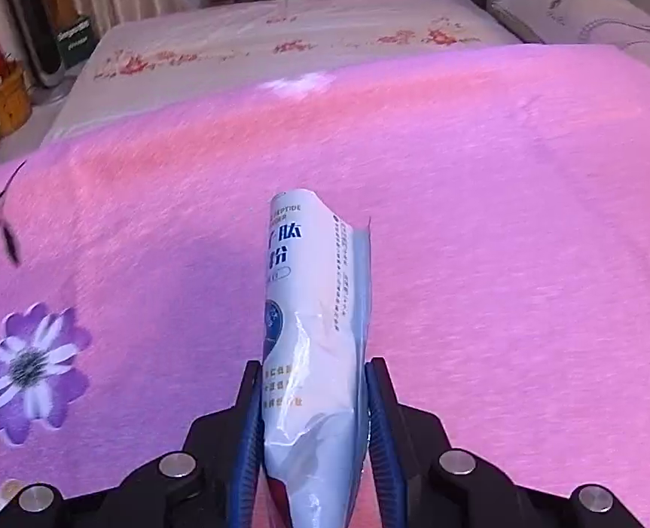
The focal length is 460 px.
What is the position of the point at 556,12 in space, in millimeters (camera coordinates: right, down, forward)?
(837, -897, 1331)

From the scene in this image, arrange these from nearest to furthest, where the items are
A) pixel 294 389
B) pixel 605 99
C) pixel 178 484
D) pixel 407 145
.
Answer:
pixel 178 484
pixel 294 389
pixel 407 145
pixel 605 99

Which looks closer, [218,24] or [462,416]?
[462,416]

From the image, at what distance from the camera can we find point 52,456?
13.6 centimetres

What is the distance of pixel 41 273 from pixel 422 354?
0.561 feet

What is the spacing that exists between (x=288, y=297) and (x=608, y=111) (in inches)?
10.59

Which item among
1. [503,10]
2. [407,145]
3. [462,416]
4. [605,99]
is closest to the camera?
[462,416]

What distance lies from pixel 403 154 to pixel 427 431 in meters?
0.165

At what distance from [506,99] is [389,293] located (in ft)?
0.508

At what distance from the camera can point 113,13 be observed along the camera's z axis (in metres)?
2.149

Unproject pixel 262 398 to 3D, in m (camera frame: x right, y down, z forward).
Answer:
(-0.013, 0.029, 0.097)

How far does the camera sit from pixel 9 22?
1.570m

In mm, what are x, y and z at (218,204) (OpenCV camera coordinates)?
(-49, -27, 208)

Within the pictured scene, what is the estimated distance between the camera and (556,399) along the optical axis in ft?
0.484

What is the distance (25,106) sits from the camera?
66.62 inches

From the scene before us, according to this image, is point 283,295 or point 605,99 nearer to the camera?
point 283,295

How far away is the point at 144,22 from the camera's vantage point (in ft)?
6.458

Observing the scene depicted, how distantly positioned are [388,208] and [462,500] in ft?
0.500

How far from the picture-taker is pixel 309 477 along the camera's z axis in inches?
3.29

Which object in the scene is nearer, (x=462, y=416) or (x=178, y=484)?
(x=178, y=484)

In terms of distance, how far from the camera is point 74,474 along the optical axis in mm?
132

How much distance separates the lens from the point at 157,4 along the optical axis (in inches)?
86.25

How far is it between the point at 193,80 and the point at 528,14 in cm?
128.0
